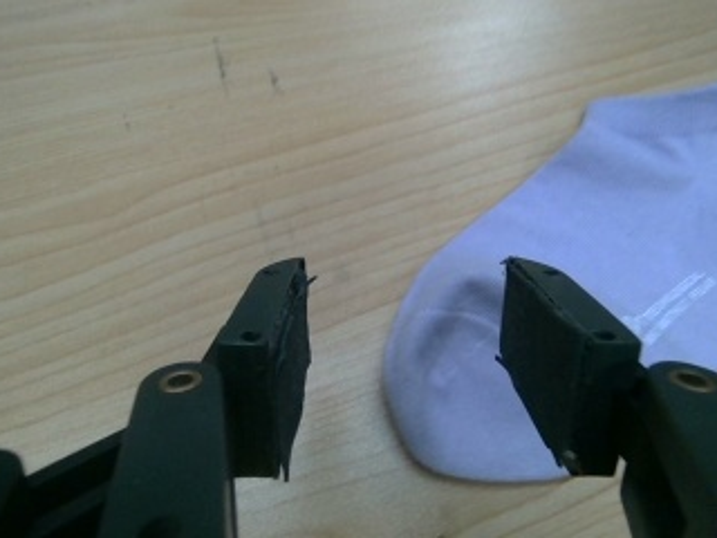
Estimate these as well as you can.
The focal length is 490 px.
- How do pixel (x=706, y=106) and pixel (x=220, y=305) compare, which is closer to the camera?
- pixel (x=220, y=305)
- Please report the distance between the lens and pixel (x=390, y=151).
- around 189mm
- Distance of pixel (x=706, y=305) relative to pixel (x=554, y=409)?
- around 104mm
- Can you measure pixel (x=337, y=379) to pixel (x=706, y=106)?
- around 169mm
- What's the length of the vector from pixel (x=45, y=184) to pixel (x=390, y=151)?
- around 132mm
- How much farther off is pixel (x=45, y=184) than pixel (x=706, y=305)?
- around 33mm
